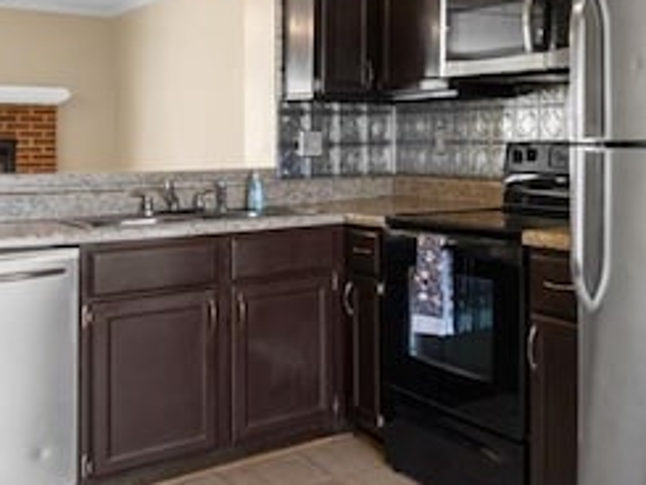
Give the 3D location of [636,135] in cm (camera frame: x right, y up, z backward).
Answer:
(73, 25, -189)

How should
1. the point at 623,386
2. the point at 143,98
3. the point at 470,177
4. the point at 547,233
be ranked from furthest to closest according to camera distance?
1. the point at 143,98
2. the point at 470,177
3. the point at 547,233
4. the point at 623,386

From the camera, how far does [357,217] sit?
11.7ft

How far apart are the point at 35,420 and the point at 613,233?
2.06 meters

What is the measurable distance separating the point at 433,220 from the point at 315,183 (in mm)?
1354

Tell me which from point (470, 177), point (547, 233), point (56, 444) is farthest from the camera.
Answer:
point (470, 177)

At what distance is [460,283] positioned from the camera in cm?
289

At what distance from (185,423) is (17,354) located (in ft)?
2.11

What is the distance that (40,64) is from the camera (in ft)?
27.0

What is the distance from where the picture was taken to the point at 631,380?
6.46ft

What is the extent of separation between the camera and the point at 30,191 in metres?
3.68

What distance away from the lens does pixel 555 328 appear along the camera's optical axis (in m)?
2.46

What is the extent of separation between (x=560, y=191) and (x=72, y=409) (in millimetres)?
1870

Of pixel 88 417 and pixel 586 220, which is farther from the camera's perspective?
pixel 88 417

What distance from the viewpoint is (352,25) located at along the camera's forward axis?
391 cm

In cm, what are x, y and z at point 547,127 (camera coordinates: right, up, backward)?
(93, 47, -341)

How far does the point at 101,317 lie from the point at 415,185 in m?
1.68

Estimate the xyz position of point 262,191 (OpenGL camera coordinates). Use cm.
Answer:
(-26, 25, -413)

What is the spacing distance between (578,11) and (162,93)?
19.2ft

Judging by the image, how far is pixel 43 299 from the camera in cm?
310

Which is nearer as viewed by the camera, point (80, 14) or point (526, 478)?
point (526, 478)

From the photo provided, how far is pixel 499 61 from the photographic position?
2.96 metres
